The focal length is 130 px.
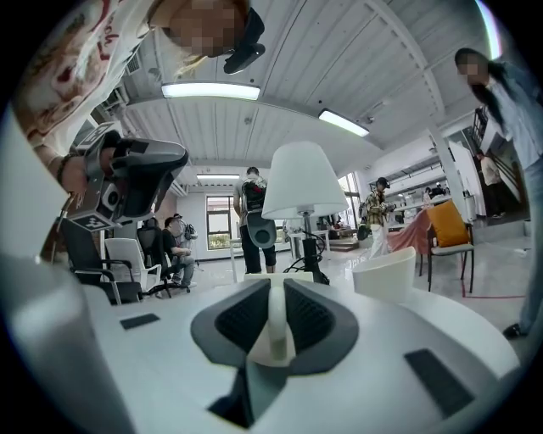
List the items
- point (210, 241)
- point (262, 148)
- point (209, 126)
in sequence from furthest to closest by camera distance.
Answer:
1. point (210, 241)
2. point (262, 148)
3. point (209, 126)

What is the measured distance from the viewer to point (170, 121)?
5.390 ft

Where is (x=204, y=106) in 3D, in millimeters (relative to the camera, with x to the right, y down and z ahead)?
(-1162, -1820, 1576)

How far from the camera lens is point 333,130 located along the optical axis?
2.399m

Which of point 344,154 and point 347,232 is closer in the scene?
point 344,154

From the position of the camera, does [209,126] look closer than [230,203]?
Yes

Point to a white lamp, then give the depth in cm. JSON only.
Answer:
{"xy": [302, 182], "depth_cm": 23.9}

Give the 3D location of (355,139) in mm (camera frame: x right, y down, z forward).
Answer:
(2051, -1943, 2643)

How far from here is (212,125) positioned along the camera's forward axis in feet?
6.610

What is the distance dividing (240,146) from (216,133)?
660mm

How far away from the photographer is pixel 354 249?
11.907 ft

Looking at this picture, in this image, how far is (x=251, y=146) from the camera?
9.328ft

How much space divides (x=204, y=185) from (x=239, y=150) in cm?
263.1

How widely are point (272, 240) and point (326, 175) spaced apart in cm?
121.4

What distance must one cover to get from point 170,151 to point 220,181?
5.009m

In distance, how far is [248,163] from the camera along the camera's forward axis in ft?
11.314

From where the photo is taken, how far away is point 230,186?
17.083 ft

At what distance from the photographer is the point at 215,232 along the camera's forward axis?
4.893m
